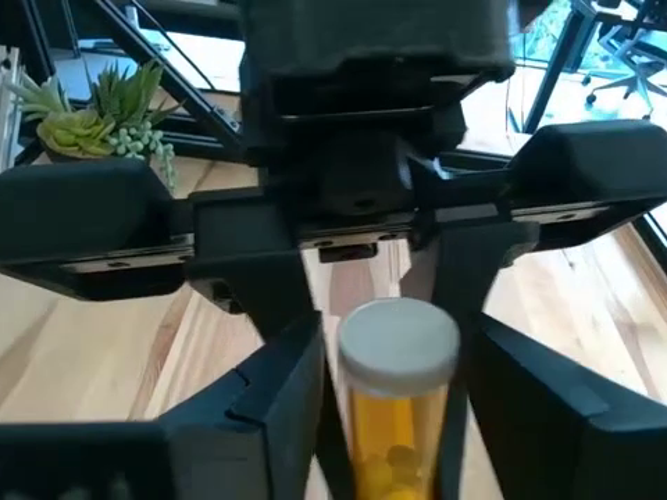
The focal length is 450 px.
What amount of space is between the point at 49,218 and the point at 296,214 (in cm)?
5.8

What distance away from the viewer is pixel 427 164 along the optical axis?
0.449 ft

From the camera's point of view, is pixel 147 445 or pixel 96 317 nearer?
pixel 147 445

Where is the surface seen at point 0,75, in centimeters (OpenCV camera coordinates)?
(-34.2, -17.9, 47.6)

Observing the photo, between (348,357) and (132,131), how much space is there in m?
0.438

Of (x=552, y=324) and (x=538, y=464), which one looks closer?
(x=538, y=464)

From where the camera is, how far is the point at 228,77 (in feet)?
2.403

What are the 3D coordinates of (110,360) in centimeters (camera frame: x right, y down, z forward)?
(-16.8, 8.4, 34.8)

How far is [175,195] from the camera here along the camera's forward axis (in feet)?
1.642

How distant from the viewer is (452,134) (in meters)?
0.129

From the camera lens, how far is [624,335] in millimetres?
412

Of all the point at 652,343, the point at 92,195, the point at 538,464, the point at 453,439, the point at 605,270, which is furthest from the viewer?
the point at 605,270

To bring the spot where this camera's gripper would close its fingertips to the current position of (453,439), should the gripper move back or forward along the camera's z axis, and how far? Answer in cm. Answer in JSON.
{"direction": "forward", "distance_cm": 2.2}

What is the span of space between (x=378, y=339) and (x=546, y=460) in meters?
0.041

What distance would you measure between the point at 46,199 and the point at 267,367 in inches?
2.78

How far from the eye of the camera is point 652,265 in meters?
0.491

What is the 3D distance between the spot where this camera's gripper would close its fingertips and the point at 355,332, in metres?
0.013

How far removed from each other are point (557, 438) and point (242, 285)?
8.0 centimetres

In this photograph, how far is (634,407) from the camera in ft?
0.196

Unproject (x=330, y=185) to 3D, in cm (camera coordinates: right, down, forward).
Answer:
(-0.1, -1.8, 12.4)

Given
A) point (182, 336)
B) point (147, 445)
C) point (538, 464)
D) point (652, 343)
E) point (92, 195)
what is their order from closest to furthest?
1. point (147, 445)
2. point (538, 464)
3. point (92, 195)
4. point (182, 336)
5. point (652, 343)

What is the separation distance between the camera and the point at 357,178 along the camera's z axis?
12.5 cm

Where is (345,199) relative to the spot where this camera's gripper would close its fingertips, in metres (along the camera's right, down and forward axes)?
(-0.013, -0.032, 0.015)

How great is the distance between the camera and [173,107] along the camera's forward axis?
0.500 meters

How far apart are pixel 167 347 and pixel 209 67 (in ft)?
1.801

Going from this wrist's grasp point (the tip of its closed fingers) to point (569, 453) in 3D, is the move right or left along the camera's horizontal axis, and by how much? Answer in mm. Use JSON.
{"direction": "right", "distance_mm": 17}

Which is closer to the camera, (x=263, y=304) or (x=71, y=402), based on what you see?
(x=263, y=304)
